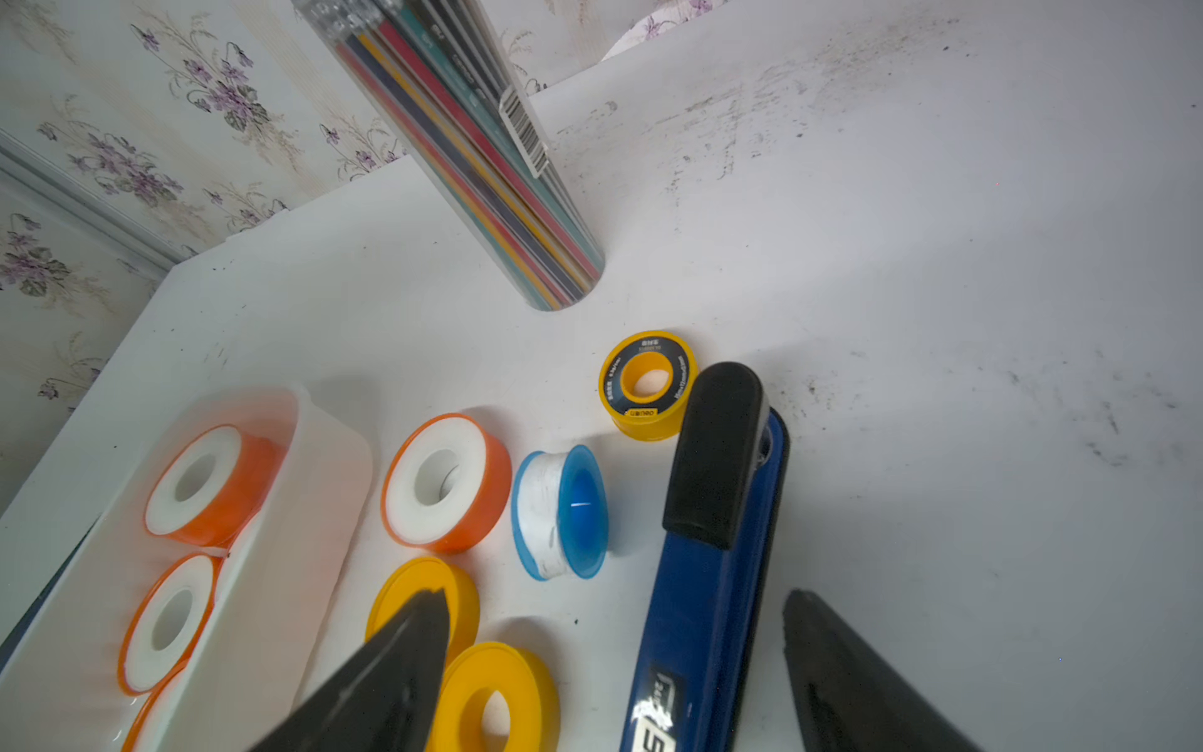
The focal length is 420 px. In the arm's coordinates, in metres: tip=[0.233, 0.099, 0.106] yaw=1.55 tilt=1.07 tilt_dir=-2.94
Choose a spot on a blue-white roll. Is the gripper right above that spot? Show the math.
Blue-white roll: pixel (557, 499)
Spot straight below the gripper: (670, 629)
Error right in the image ≈ -0.043 m
Error up in the image ≈ 0.043 m
Image right, in the arm's axes = (cos(yaw), sin(yaw)) = (cos(1.55), sin(1.55)) = (0.021, 1.000)
Image up, in the arm's axes = (-sin(yaw), cos(yaw)) = (-1.000, 0.021)
Move = error right × image right + error up × image up = -0.043 × (0.021, 1.000) + 0.043 × (-1.000, 0.021) = (-0.044, -0.042) m
Goal = tip + move = (0.233, 0.099) + (-0.044, -0.042) = (0.189, 0.057) m
Length of the move = √((-0.044)² + (-0.042)²) = 0.061 m
Lined up (within 0.02 m)? 0.061 ≥ 0.02, so no
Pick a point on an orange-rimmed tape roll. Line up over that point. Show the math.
Orange-rimmed tape roll: pixel (432, 499)
Spot straight below the gripper: (670, 629)
Error right in the image ≈ -0.146 m
Error up in the image ≈ 0.064 m
Image right, in the arm's axes = (cos(yaw), sin(yaw)) = (cos(1.55), sin(1.55)) = (0.021, 1.000)
Image up, in the arm's axes = (-sin(yaw), cos(yaw)) = (-1.000, 0.021)
Move = error right × image right + error up × image up = -0.146 × (0.021, 1.000) + 0.064 × (-1.000, 0.021) = (-0.067, -0.145) m
Goal = tip + move = (0.233, 0.099) + (-0.067, -0.145) = (0.166, -0.046) m
Length of the move = √((-0.067)² + (-0.145)²) = 0.160 m
Already lined up (within 0.02 m)? 0.160 ≥ 0.02, so no
